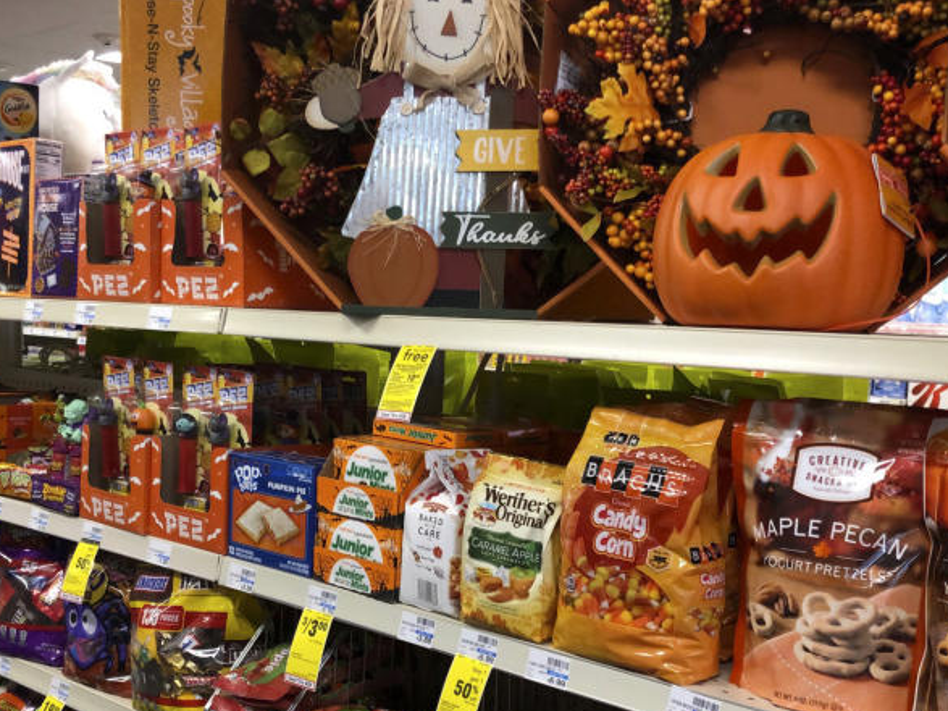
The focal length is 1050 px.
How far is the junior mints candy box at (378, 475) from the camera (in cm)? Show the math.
Opposite edges: (324, 463), (420, 482)
Actual span ≈ 14.9 cm
Span in the image = √((420 − 324)² + (482 − 463)²) = 98 px
Depth = focal length × actual span ÷ span in the image = 1050 × 14.9 ÷ 98 = 159.6 cm
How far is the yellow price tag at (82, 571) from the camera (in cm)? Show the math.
Opposite edges: (88, 541), (69, 601)
Actual span ≈ 12.5 cm
Span in the image = √((88 − 69)² + (601 − 541)²) = 63 px
Depth = focal length × actual span ÷ span in the image = 1050 × 12.5 ÷ 63 = 208.3 cm
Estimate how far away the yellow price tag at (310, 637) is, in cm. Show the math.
Opposite edges: (322, 585), (298, 686)
Actual span ≈ 16.4 cm
Span in the image = √((322 − 298)² + (686 − 585)²) = 104 px
Depth = focal length × actual span ÷ span in the image = 1050 × 16.4 ÷ 104 = 165.6 cm
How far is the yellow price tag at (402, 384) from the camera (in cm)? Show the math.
Opposite edges: (418, 345), (390, 421)
Actual span ≈ 11.5 cm
Span in the image = √((418 − 390)² + (421 − 345)²) = 81 px
Depth = focal length × actual span ÷ span in the image = 1050 × 11.5 ÷ 81 = 149.1 cm
